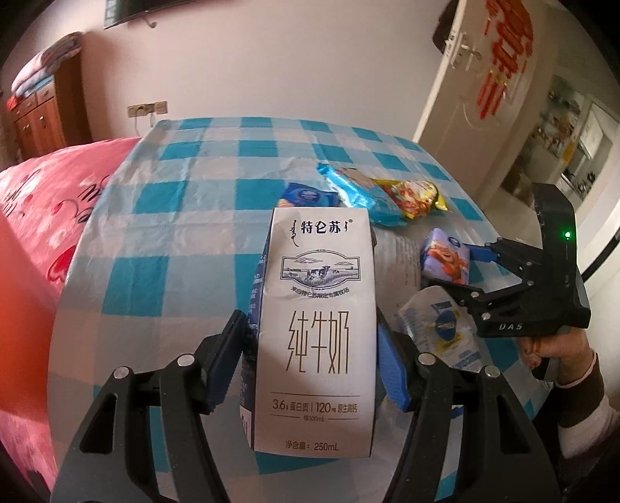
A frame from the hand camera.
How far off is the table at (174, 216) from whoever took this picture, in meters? 0.203 meters.
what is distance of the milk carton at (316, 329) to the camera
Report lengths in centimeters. 9.8 centimeters.
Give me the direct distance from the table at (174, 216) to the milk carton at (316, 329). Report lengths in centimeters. 18.1 centimeters.
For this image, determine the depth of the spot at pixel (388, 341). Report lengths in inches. 3.4 inches.
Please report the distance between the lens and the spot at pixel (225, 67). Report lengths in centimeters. 100.6 centimeters.
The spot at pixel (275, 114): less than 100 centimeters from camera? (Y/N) N.
